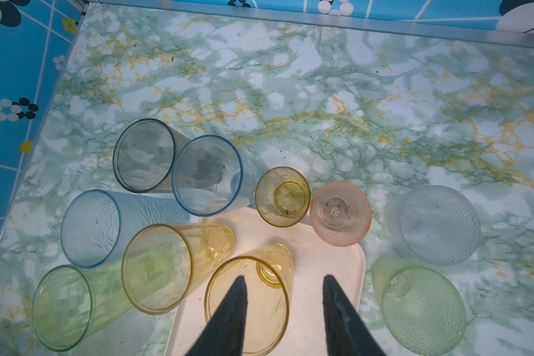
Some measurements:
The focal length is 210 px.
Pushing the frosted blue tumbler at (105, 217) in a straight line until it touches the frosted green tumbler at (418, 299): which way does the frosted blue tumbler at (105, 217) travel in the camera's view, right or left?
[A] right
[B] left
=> A
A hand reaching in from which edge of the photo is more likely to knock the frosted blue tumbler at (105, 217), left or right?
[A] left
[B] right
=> A
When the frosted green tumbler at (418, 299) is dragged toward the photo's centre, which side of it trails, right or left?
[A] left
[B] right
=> B
